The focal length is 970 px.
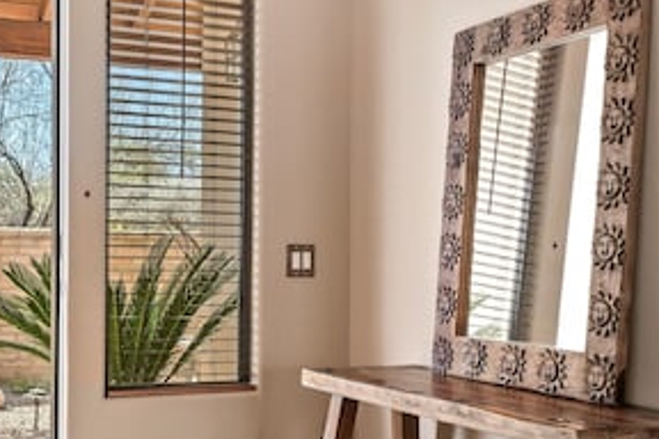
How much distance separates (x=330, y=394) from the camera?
344cm

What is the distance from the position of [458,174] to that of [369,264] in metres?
0.73

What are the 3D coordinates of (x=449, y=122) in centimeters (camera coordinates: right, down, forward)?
(39, -31, 324)

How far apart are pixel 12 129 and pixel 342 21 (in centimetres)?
569

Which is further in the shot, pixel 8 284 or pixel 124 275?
pixel 8 284

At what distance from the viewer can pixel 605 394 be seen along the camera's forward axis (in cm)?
248

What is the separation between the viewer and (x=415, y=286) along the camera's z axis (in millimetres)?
3465

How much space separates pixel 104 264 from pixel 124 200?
0.82 feet

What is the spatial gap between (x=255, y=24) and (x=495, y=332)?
160cm

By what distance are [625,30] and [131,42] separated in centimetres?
181

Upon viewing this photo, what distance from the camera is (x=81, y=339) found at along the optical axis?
3.41m

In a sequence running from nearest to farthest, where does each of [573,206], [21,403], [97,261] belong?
[573,206] → [97,261] → [21,403]

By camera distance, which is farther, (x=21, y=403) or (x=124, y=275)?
(x=21, y=403)

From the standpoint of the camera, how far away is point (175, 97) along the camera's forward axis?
3.66 metres

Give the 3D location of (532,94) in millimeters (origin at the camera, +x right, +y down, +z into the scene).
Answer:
(586, -361, 2916)

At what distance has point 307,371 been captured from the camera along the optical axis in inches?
128

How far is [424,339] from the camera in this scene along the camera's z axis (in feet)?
11.2

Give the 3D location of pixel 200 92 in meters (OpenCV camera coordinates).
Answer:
(-0.50, -0.48, 3.72)

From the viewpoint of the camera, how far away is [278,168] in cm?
378

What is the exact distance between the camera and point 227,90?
378 cm

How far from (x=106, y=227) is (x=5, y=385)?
5530 mm

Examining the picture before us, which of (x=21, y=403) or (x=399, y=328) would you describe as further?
(x=21, y=403)

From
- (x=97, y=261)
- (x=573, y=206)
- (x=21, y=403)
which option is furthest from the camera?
(x=21, y=403)
